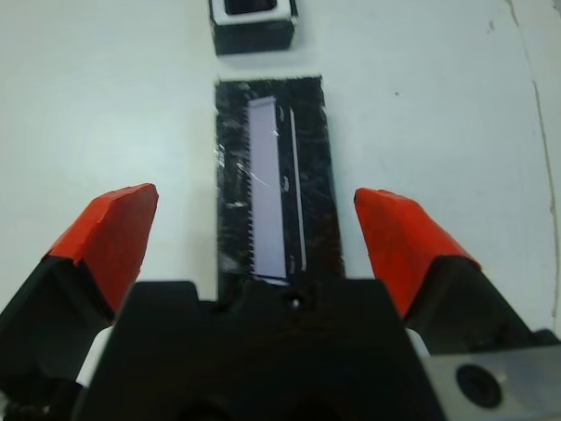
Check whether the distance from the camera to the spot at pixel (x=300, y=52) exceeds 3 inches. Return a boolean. True
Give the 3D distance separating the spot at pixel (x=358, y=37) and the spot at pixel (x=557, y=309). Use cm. 19.2 centimeters
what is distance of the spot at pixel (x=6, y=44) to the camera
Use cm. 17.1 centimeters
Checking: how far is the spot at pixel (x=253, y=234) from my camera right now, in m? 0.121 meters
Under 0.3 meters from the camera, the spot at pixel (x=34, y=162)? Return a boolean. True
